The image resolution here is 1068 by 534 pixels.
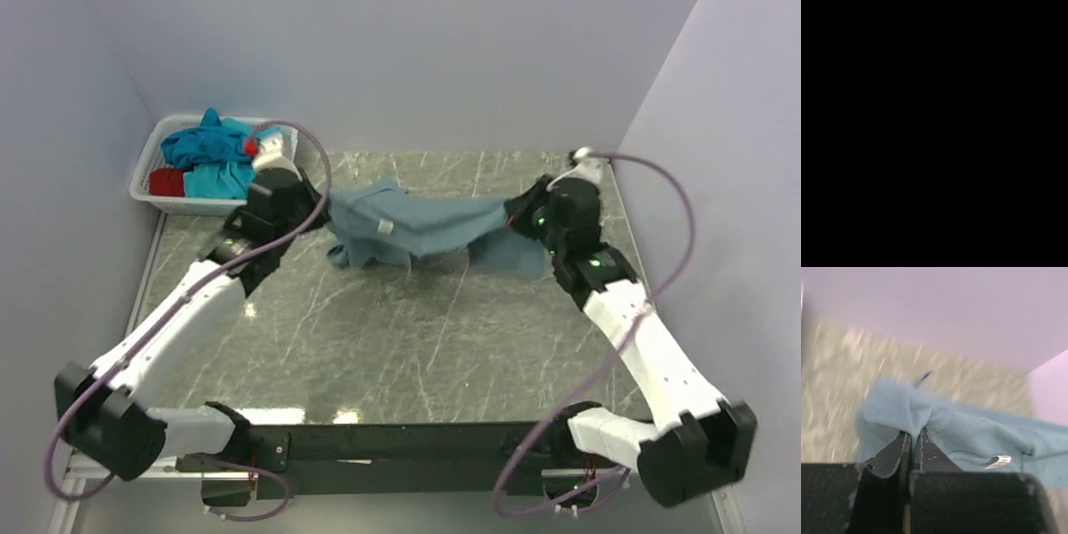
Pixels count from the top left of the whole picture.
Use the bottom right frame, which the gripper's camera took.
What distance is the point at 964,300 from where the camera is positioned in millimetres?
548

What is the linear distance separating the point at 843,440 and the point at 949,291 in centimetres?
41.9

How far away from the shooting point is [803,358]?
48.1 centimetres

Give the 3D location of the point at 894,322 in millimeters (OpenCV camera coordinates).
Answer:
(-109, -209, 583)

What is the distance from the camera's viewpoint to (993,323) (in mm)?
634

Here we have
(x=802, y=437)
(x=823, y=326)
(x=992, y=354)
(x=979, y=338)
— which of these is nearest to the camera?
(x=802, y=437)

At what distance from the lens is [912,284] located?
488 mm

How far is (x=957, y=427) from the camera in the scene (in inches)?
6.82

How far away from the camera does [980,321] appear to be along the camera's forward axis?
62.0cm

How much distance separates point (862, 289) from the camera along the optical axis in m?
0.482

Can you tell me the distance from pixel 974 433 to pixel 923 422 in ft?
0.199

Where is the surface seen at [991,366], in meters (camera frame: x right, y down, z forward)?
(0.214, -0.127, 0.828)

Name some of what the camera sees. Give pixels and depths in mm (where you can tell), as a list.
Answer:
- cloth (971, 434): 184 mm
- white neck label (998, 460)

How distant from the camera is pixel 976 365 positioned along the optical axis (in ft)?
2.585

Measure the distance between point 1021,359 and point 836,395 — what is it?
26.09 inches

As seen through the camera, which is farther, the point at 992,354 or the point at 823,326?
the point at 992,354

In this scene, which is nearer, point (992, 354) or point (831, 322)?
point (831, 322)

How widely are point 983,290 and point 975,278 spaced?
1.61 inches
